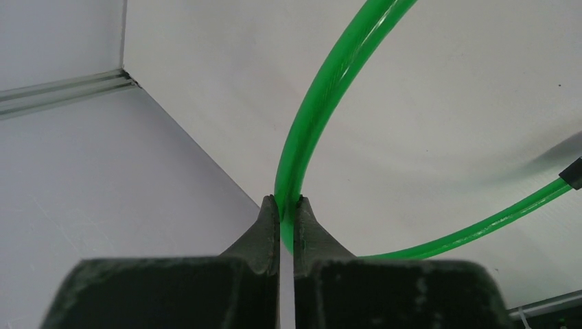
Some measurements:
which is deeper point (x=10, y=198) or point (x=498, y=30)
Point (x=10, y=198).
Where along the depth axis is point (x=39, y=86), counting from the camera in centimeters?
About 50.2 centimetres.
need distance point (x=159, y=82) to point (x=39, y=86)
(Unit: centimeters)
About 19.3 centimetres.
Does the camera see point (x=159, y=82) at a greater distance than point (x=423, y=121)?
Yes.
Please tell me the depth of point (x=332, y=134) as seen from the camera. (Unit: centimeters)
About 38.3 centimetres.
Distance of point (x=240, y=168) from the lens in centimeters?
About 52.2 centimetres.
